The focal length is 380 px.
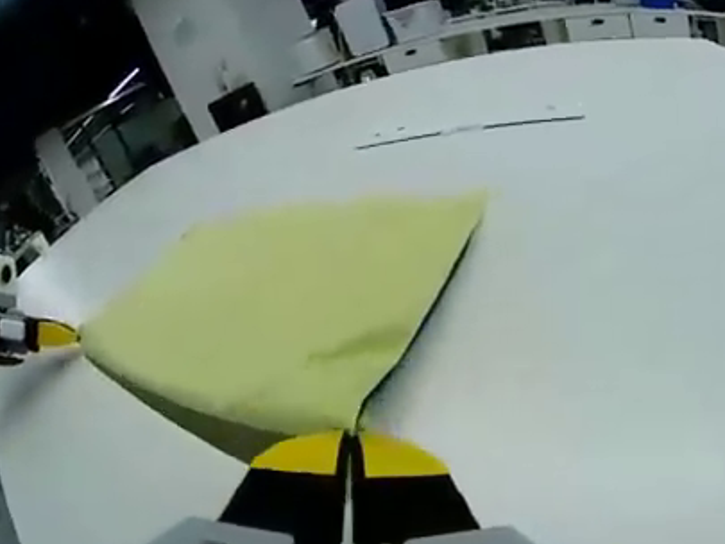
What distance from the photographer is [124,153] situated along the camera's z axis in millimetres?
4707

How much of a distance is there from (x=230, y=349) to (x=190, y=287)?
0.423 ft

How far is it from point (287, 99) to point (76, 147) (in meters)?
4.27

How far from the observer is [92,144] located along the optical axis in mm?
4512

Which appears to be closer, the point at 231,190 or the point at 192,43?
the point at 231,190

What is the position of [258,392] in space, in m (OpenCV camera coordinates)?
(-0.051, 0.061, 0.177)

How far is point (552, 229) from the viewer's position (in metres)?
0.22

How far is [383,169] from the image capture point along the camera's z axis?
1.292 ft

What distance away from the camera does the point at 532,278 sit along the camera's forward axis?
19.2cm

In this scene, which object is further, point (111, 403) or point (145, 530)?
point (111, 403)

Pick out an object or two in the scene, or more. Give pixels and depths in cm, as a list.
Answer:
- thick white pillar (219, 13): 212.8 cm

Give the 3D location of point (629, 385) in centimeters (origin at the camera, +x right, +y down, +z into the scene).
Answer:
(11.0, 4.8, 12.2)

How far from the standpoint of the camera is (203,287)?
306 millimetres

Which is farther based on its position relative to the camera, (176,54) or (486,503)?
(176,54)

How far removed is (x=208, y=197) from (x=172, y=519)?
0.53m

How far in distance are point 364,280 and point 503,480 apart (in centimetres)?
14.0

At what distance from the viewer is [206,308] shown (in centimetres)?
27.3

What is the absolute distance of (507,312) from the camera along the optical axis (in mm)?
181
